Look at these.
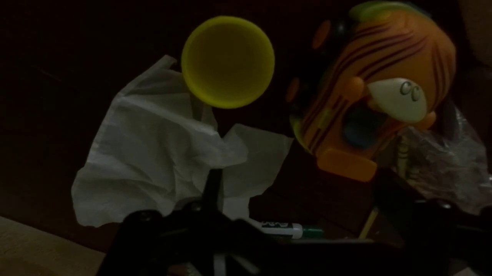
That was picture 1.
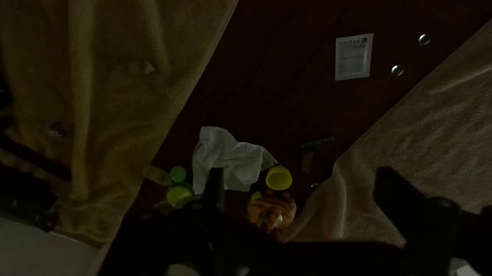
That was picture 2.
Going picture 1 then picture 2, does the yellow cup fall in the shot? yes
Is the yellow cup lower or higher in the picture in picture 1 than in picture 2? higher
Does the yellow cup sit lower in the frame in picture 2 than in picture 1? yes
